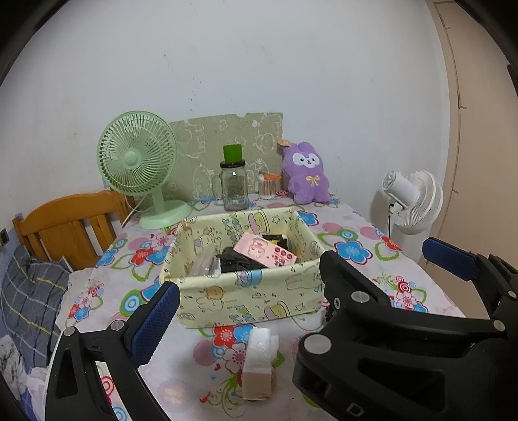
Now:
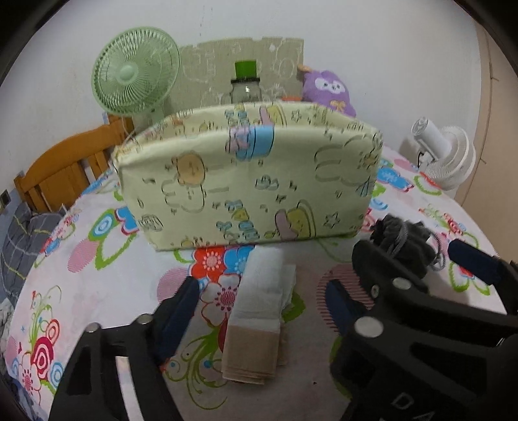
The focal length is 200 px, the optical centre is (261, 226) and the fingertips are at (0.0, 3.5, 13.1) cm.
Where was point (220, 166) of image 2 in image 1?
[232, 290]
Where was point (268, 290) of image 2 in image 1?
[264, 352]
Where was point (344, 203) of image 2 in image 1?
[306, 297]
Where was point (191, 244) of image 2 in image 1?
[212, 325]
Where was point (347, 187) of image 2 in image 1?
[307, 290]
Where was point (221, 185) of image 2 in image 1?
[232, 299]
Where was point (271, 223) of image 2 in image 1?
[262, 313]
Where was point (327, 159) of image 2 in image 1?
[293, 280]
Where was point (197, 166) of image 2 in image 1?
[218, 291]
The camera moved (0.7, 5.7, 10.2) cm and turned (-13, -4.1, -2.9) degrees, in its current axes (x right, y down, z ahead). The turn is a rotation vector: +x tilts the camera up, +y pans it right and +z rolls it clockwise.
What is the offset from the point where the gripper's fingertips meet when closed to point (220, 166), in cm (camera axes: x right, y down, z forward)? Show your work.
Same point in image 1: (232, 290)
Lens distortion: too large to triangulate
Depth by eye ≈ 11.8 cm
Right of the camera ≈ -2.5 cm
Down from the camera ≈ -3.7 cm
Offset = (right, down, depth) − fingertips = (-2.5, -3.7, 11.8) − (0.0, 3.5, 13.1) = (-2.5, -7.2, -1.3) cm
Between the fingers? no
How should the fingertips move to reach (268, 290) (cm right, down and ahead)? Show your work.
Same point in image 1: (264, 352)
Lens distortion: too large to triangulate
Depth by eye ≈ 12.6 cm
Right of the camera ≈ 0.5 cm
Down from the camera ≈ 4.2 cm
Offset = (right, down, depth) − fingertips = (0.5, 4.2, 12.6) − (0.0, 3.5, 13.1) = (0.5, 0.7, -0.5) cm
Between the fingers? yes
